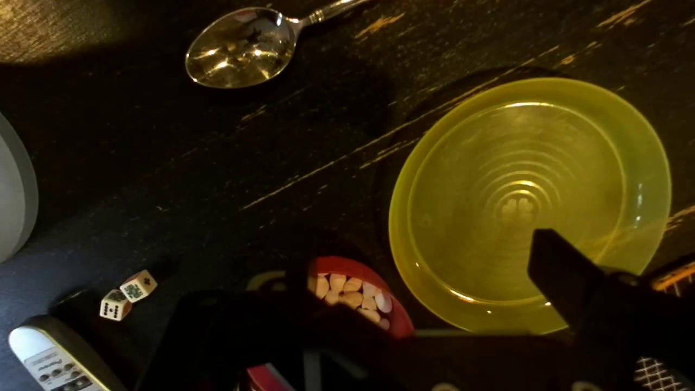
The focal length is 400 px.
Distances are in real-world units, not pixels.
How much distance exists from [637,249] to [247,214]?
28.0 cm

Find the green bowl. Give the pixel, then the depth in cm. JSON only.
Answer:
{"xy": [461, 179], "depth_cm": 27.5}

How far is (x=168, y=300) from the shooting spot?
313 millimetres

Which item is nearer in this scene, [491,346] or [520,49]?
[491,346]

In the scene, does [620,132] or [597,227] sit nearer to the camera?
[620,132]

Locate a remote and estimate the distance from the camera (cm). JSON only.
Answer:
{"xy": [59, 361], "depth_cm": 30.3}

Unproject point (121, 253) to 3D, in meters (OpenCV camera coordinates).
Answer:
(-0.173, 0.042, 0.301)

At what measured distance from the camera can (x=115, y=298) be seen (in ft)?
0.985

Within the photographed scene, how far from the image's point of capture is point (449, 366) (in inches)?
3.08

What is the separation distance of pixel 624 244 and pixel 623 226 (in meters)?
0.014

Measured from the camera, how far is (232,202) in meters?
0.284

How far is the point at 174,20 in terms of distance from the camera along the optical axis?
0.250 metres

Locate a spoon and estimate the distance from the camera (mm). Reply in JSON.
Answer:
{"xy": [239, 49], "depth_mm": 241}

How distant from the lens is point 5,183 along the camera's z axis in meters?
0.269

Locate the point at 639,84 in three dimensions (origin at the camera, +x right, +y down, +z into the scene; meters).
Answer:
(0.183, -0.072, 0.253)

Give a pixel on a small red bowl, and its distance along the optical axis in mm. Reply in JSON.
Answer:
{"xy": [398, 320], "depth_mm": 285}

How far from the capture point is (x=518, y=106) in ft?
0.846

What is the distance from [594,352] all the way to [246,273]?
258mm

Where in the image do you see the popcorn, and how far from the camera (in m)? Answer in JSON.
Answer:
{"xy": [351, 294], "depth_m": 0.290}

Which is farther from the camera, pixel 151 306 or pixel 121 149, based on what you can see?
pixel 151 306

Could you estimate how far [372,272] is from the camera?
284mm

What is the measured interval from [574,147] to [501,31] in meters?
0.091
